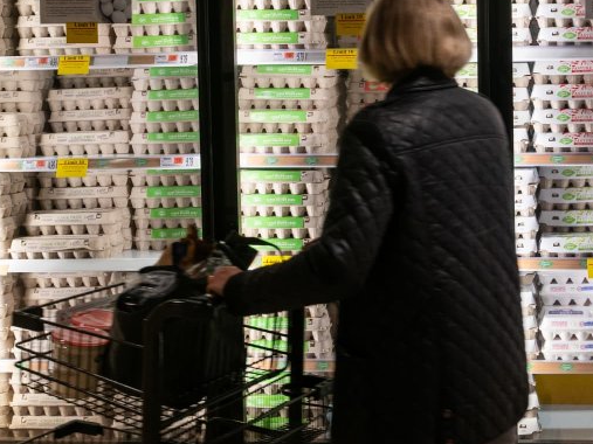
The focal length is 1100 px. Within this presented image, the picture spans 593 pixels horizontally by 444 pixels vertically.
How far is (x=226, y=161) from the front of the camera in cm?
345

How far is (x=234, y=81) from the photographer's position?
343 centimetres

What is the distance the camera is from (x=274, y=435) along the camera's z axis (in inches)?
84.5

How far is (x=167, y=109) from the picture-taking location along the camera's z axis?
3756 mm

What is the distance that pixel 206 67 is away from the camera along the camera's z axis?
3415 mm

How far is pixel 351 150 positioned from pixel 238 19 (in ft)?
6.02

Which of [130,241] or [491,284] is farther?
[130,241]

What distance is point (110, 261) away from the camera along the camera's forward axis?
3.71m

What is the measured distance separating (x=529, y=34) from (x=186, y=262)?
2.04 m

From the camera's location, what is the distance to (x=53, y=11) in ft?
11.7

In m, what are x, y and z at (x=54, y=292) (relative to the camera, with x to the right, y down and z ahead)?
(-0.85, 0.25, 3.83)

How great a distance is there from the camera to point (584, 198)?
12.4ft

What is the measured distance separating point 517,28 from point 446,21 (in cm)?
174

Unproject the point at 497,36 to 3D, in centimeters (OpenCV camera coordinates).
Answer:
(61, -57, 339)

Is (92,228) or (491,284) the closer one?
(491,284)

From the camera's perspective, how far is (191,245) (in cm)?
221

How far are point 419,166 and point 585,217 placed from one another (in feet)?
6.41

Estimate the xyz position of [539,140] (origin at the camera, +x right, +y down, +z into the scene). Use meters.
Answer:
(0.81, -0.27, 3.74)

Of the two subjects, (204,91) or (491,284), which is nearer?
(491,284)

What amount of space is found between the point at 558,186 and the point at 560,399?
2.44ft

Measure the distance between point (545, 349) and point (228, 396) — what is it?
1.99m
